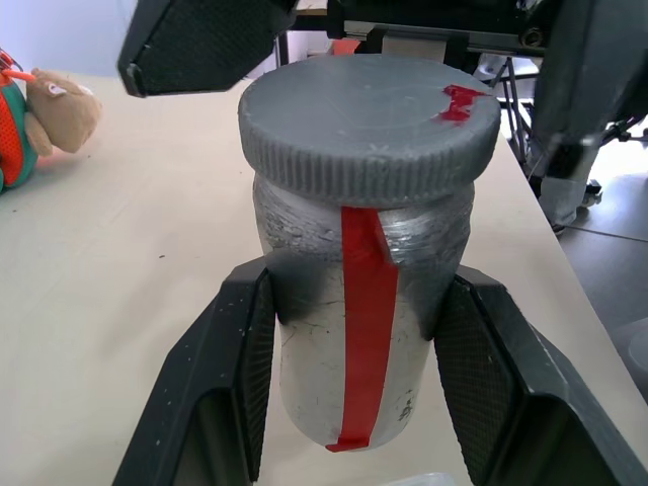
Question: Give me the depth of the point at (360, 117). Use a full sentence.
Answer: The point at (360, 117) is at a depth of 0.066 metres.

Question: Need the farther of the point at (353, 411) and the point at (451, 116) from the camera. Use a full sentence.
Answer: Of the two, the point at (353, 411) and the point at (451, 116), the farther is the point at (353, 411).

Question: What's the z-distance of the point at (410, 119) from the camera? Use a full sentence.
Answer: The point at (410, 119) has a depth from the camera of 0.065 metres.

Question: The point at (353, 411) to the point at (237, 434), how far? Use a full sentence.
Answer: The 3D distance between the point at (353, 411) and the point at (237, 434) comes to 0.037 metres.

